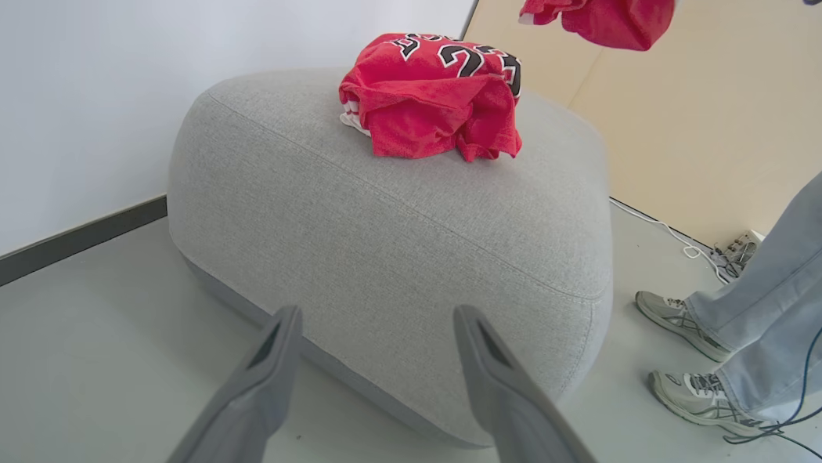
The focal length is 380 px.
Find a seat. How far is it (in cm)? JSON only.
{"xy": [394, 227], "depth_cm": 36.3}
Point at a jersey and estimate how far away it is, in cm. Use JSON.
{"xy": [433, 102], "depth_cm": 34.3}
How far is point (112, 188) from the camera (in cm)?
59.6
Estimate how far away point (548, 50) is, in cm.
154.2
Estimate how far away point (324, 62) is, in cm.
91.4
